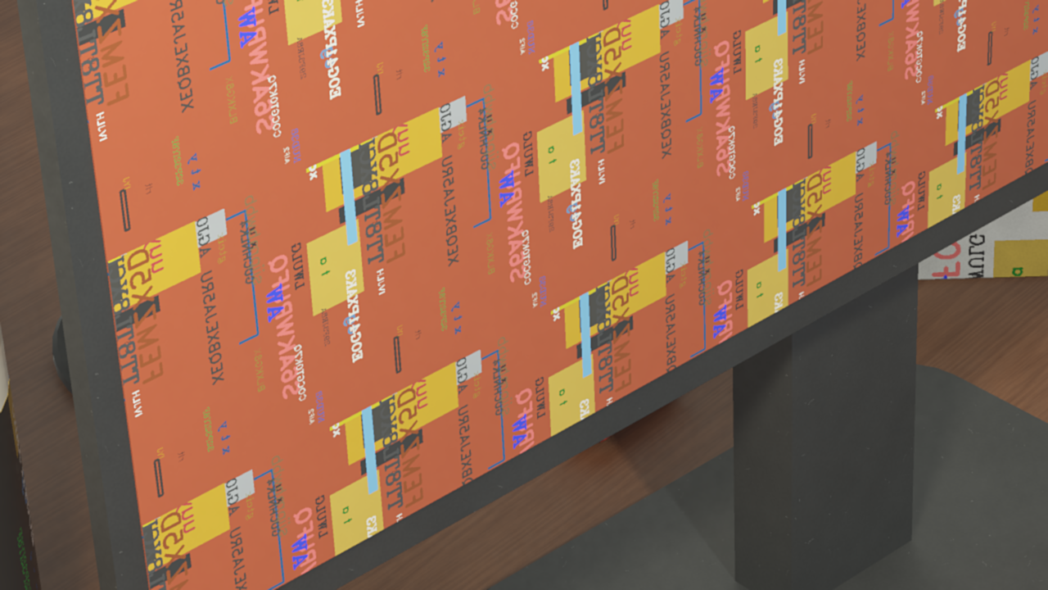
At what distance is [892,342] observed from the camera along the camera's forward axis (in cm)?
100.3

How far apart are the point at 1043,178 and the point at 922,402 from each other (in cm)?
13.4

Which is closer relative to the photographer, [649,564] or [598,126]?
[598,126]

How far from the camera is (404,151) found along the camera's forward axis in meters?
0.811

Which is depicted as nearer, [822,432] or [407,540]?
[407,540]

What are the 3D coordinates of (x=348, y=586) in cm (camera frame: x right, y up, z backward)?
(-5.7, -9.4, -106.1)

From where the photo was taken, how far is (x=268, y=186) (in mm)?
784

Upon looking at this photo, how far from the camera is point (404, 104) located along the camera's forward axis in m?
0.804

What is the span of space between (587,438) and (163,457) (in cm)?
15.2

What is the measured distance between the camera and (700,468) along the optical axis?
1091mm

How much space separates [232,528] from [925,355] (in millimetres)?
403

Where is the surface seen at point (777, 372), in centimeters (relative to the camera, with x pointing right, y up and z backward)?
(7.6, -2.3, -97.9)

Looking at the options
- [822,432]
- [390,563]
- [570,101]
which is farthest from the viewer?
[390,563]

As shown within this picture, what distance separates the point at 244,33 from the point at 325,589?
6.57 inches

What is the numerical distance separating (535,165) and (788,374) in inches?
6.29

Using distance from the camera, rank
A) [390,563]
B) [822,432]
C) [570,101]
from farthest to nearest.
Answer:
[390,563] → [822,432] → [570,101]

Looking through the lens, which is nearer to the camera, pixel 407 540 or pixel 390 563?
pixel 407 540

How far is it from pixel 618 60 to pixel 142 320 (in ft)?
0.507

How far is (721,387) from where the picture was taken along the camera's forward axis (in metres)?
1.148

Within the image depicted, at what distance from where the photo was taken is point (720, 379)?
115.2 centimetres

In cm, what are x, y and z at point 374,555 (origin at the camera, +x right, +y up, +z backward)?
(-3.9, -6.8, -86.2)

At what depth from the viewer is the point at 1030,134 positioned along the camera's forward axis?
99.3 cm

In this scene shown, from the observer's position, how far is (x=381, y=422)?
0.843m
